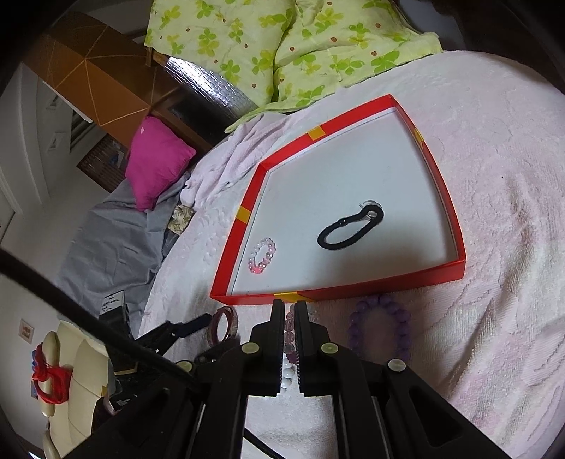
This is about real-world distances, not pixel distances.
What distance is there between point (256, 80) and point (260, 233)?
74.1cm

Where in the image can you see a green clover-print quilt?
(282, 46)

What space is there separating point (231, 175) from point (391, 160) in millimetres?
488

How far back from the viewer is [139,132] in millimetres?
723

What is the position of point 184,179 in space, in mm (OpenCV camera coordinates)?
(-396, -272, 750)

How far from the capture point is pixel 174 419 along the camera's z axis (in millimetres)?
41

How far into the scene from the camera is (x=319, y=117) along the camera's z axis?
16.67 inches

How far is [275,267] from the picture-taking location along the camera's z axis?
243 mm

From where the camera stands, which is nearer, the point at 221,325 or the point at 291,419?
the point at 291,419

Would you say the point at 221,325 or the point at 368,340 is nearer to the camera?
the point at 368,340

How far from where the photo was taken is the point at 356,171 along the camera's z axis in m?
0.231

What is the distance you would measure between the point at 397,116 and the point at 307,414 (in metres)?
0.356

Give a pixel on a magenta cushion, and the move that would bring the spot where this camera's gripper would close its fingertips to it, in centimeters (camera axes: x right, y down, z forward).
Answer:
(155, 162), offset (-55.6, -40.2, 61.6)

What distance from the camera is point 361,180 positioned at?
0.718 feet

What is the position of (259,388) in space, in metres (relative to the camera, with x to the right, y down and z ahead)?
(-0.009, 0.050, 0.066)

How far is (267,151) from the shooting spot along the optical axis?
538 millimetres

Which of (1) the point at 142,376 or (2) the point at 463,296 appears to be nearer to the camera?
(2) the point at 463,296

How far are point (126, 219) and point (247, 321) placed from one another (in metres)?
0.872

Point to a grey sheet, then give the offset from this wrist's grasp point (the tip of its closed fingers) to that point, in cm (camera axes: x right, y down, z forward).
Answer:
(113, 240), offset (-74.5, -7.4, 58.6)

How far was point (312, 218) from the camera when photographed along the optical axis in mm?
242
